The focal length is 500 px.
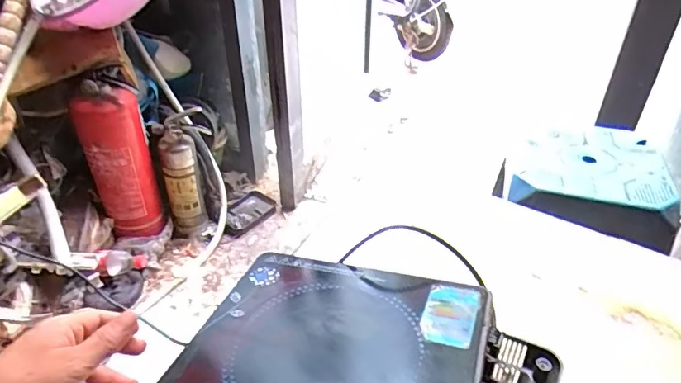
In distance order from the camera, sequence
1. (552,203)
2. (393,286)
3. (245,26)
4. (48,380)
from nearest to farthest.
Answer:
(48,380) → (393,286) → (552,203) → (245,26)

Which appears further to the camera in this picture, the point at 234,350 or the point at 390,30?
the point at 390,30

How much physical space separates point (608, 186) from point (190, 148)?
94.9 cm

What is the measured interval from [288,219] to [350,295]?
0.94 metres

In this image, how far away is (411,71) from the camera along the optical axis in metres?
2.53

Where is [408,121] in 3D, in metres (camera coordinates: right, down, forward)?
(0.282, -0.289, 2.054)

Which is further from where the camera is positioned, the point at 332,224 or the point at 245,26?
the point at 332,224

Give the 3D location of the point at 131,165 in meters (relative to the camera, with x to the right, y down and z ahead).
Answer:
(-0.498, -0.062, 1.185)

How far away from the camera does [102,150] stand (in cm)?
113.7

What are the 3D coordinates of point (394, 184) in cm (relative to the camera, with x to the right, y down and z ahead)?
(20.3, -2.6, 186.7)

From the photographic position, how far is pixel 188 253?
4.348 ft

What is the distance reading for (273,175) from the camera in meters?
1.80

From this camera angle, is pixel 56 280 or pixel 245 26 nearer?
pixel 56 280

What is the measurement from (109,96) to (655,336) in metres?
1.07

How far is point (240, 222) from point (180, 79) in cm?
43.0

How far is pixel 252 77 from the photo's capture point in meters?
1.50

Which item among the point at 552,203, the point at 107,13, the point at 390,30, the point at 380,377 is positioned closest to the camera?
the point at 380,377

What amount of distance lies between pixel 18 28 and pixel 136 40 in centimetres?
24.0

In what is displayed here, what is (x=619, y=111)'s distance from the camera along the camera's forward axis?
3.890ft

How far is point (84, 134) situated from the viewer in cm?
110.8

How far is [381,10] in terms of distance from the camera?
2.22m

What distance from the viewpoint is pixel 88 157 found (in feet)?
3.78

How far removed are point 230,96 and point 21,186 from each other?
1.937 feet
